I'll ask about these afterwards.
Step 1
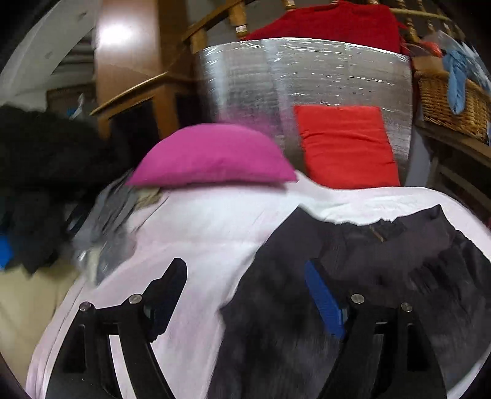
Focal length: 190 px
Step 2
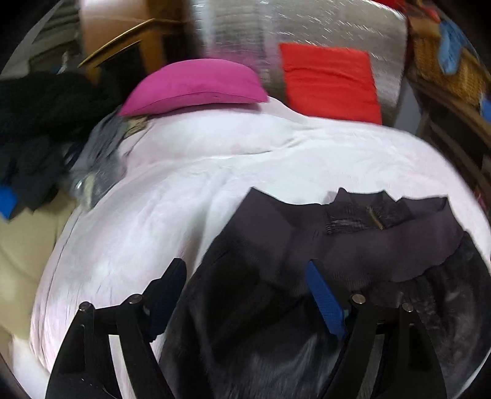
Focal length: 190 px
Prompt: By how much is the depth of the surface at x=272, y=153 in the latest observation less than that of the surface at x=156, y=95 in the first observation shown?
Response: 12.8 centimetres

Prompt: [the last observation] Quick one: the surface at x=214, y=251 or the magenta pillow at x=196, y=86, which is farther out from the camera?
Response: the magenta pillow at x=196, y=86

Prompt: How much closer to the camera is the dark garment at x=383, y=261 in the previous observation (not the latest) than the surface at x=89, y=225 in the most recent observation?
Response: 10.2 centimetres

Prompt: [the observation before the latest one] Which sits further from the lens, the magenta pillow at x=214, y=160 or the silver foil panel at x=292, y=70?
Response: the silver foil panel

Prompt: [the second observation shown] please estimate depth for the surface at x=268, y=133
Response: roughly 43.3 centimetres

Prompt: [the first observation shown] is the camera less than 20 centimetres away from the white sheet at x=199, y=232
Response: no

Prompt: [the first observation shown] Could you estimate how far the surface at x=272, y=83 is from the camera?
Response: roughly 65.4 centimetres

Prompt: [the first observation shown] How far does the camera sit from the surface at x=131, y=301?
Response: roughly 6.5 centimetres

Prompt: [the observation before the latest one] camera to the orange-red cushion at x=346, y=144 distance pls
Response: roughly 59.1 centimetres

